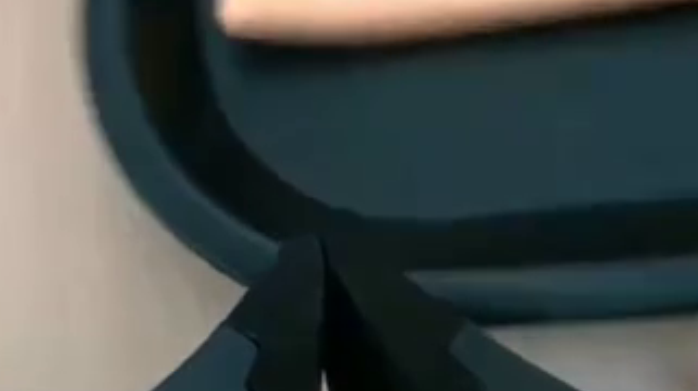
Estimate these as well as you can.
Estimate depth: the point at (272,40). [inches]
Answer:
Approximately 6.4 inches
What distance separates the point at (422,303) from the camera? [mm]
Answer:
Approximately 83 millimeters
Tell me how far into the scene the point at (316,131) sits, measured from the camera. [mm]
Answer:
Approximately 158 millimeters
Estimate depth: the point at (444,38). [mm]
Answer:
Approximately 158 millimeters
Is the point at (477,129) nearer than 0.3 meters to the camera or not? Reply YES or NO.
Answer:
YES
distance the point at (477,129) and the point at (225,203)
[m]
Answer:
Approximately 0.055 meters
